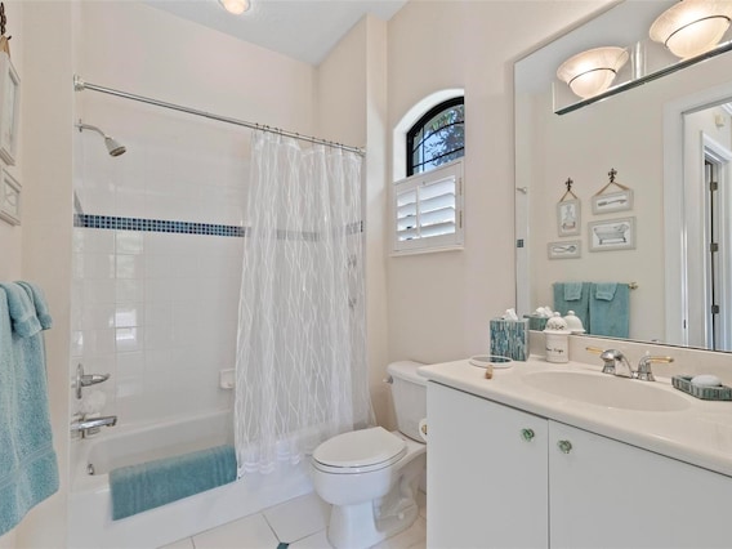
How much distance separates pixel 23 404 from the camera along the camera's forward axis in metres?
1.00

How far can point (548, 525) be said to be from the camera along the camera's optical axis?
0.84 meters

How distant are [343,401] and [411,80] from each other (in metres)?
1.85

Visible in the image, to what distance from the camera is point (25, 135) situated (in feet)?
4.38

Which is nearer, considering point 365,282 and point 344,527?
point 344,527

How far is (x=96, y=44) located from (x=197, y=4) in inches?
23.5

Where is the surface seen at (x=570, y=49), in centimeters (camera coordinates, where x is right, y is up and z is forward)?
(78, 85, 132)

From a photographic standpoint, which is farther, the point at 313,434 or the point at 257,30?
the point at 257,30

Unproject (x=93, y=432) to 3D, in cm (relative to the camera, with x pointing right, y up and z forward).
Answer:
(-134, -78, 182)

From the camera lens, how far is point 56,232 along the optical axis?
137 cm

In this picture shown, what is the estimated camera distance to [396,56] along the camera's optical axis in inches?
85.2

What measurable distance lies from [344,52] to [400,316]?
1.78 metres

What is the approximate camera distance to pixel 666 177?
109 centimetres

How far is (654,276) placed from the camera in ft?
3.67

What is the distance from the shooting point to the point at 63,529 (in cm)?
136

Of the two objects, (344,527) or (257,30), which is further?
(257,30)

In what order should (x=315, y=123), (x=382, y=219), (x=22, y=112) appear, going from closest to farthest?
1. (x=22, y=112)
2. (x=382, y=219)
3. (x=315, y=123)

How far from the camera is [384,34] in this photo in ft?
7.31

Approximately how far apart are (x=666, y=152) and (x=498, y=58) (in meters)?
0.82

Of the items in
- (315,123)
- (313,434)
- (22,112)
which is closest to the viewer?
(22,112)

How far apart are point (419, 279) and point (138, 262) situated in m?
1.61

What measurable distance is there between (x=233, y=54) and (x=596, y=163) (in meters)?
2.31

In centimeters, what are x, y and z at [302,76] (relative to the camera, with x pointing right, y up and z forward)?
(-46, 146, 266)
